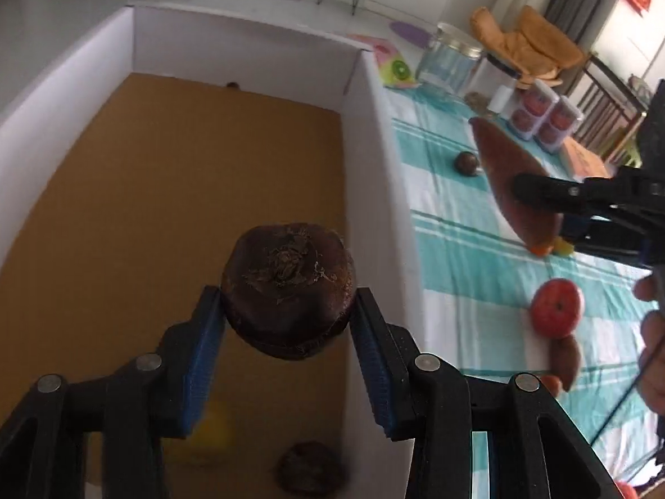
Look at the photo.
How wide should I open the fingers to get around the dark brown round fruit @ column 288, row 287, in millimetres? Approx. 43 mm
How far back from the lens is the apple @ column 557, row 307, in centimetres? Approx. 27.0 cm
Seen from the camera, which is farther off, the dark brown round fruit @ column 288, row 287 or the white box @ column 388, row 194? The white box
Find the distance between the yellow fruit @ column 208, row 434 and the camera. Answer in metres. Approx. 0.156 m
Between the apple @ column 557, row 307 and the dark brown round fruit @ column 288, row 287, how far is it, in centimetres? Approx. 33.7 cm
